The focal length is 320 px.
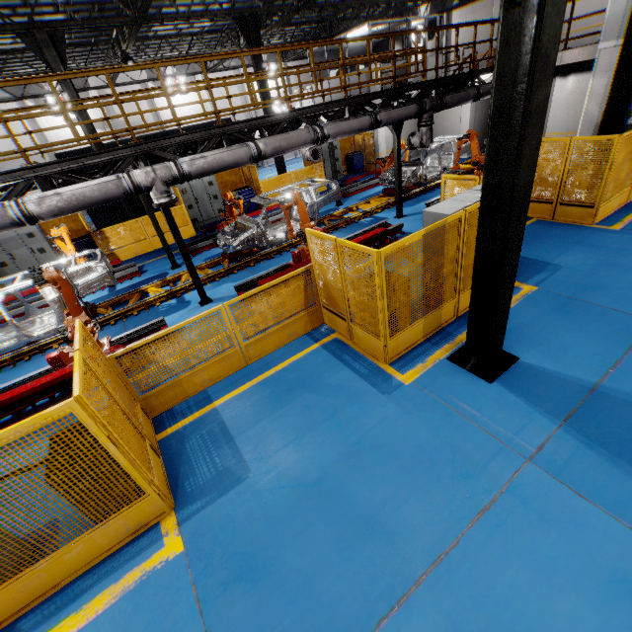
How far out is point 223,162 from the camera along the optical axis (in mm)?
7570

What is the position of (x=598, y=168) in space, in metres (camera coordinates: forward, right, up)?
(8.77, 7.85, 4.10)

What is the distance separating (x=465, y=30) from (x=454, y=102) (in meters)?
19.3

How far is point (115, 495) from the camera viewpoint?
374 cm

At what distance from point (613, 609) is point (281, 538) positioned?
321 centimetres

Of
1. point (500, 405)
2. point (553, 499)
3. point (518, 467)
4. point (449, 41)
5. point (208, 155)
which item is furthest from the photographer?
point (449, 41)

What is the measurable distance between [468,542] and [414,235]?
3.99 meters

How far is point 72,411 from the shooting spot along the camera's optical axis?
3.12m

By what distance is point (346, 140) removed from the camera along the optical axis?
20.4 m

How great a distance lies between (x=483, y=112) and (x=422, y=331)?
61.3 feet

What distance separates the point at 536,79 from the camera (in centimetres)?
315

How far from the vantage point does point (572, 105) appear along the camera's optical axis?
14055mm

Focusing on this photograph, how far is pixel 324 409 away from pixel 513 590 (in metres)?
3.03

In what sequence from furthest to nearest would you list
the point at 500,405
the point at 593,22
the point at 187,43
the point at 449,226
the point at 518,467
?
the point at 187,43
the point at 593,22
the point at 449,226
the point at 500,405
the point at 518,467

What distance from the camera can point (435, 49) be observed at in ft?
34.1

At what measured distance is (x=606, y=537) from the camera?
3.24 meters

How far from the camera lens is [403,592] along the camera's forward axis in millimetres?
3172

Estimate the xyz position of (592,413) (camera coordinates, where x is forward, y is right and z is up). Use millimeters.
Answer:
(4363, 3825, -1343)

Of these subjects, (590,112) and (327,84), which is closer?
(590,112)

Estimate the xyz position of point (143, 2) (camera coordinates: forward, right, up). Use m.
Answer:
(10.99, -5.99, 10.91)

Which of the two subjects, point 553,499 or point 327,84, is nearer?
point 553,499

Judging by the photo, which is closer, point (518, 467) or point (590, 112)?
point (518, 467)

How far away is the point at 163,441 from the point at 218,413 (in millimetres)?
967
